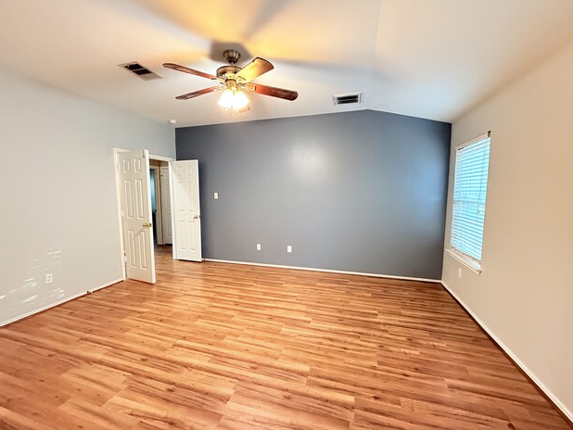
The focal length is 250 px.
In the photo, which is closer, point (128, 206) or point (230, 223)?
point (128, 206)

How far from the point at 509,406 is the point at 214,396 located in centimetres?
201

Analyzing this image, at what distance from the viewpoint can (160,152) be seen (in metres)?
4.66

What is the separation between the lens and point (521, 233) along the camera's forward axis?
212 cm

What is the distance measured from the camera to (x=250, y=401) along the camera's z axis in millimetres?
1673

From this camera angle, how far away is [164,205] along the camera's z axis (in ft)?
20.8

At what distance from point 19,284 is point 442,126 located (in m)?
5.85

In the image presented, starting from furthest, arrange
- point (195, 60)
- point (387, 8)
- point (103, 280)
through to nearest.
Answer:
point (103, 280)
point (195, 60)
point (387, 8)

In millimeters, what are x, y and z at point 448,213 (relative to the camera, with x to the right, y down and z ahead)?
(2440, -18, 3771)

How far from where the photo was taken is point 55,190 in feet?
9.82

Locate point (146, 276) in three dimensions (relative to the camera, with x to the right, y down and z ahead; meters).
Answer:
(-2.21, 0.98, 3.84)

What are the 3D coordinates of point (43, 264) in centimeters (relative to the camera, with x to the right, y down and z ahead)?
(-292, 60, 288)

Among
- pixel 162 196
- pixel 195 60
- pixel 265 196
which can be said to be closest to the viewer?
pixel 195 60

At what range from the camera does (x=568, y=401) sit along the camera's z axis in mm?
1601

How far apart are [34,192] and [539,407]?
499 cm

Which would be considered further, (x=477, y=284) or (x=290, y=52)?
(x=477, y=284)

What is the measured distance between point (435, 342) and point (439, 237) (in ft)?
6.62

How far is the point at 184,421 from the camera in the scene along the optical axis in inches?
59.9

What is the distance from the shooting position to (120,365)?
2002mm

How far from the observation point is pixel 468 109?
309 centimetres

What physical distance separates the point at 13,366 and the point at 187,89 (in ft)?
10.5

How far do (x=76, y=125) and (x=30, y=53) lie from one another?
1112mm

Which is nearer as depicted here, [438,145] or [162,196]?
[438,145]
